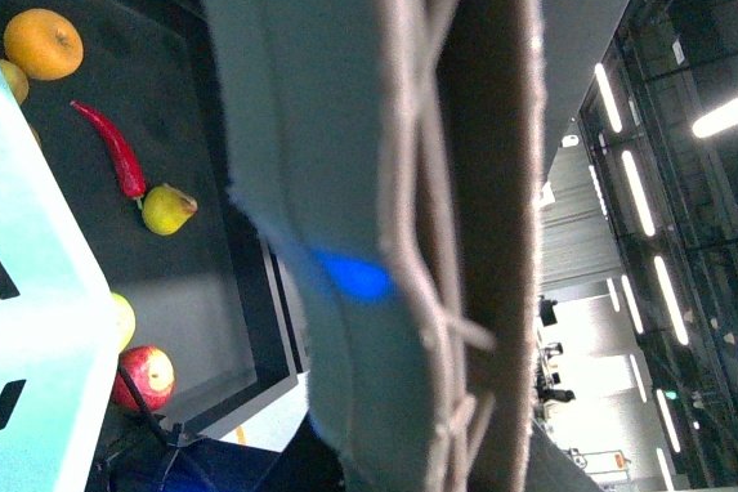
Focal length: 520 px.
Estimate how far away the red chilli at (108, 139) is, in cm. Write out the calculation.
True size ~ 13.8 cm
Opposite edges: (89, 106), (141, 196)
Apparent size = sqrt((141 - 89)**2 + (196 - 106)**2) = 104 px
Distance = focal length * true size / apparent size = 520 * 13.8 / 104 = 69.0 cm
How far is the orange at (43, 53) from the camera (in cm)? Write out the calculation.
True size ~ 8.0 cm
Opposite edges: (43, 9), (43, 79)
Apparent size = 79 - 9 = 70 px
Distance = focal length * true size / apparent size = 520 * 8.0 / 70 = 59.4 cm
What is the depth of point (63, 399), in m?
0.220
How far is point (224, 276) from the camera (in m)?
0.916
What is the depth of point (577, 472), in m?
0.084
